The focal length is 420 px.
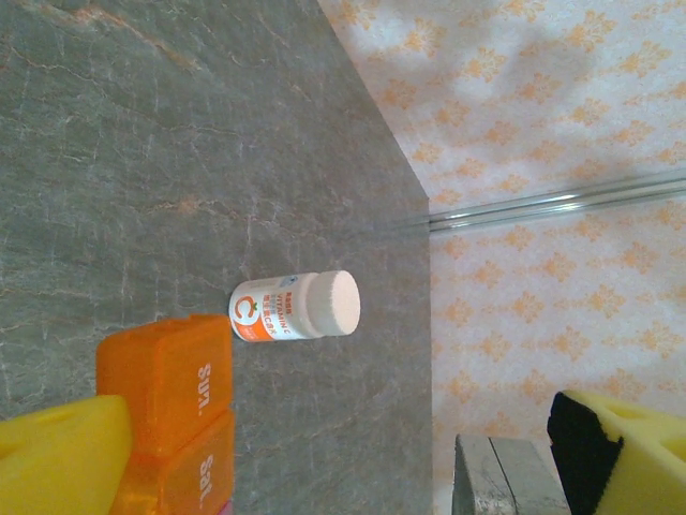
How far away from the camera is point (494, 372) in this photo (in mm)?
739

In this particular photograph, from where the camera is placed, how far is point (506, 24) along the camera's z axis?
51.4 cm

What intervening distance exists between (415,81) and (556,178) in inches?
13.69

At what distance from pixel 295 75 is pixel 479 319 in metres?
0.57

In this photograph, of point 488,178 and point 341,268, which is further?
point 488,178

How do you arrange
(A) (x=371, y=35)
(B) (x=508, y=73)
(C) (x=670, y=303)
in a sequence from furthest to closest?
(C) (x=670, y=303) → (B) (x=508, y=73) → (A) (x=371, y=35)

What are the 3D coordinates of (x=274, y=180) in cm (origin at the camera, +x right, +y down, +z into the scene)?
(-5.4, -6.7, 36.3)

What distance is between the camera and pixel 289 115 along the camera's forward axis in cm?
40.1

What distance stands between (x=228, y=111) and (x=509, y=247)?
66.0 centimetres

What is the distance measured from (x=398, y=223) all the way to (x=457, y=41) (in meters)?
0.26

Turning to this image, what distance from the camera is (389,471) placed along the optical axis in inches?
19.72

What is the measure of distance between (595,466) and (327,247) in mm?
365

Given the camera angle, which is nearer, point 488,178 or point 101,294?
point 101,294

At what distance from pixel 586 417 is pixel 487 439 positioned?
5.3 cm

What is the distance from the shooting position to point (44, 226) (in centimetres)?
19.0

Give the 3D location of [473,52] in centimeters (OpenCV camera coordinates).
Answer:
(17.9, -27.2, 55.3)

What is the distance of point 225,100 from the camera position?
1.045 ft

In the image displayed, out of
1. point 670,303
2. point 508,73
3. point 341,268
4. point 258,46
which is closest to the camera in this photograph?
point 258,46

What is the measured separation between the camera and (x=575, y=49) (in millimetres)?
537

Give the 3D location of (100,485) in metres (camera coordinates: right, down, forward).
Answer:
(-0.047, 0.045, 0.082)

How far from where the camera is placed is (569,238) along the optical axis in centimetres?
77.3

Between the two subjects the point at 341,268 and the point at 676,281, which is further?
the point at 676,281

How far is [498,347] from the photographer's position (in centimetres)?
75.5
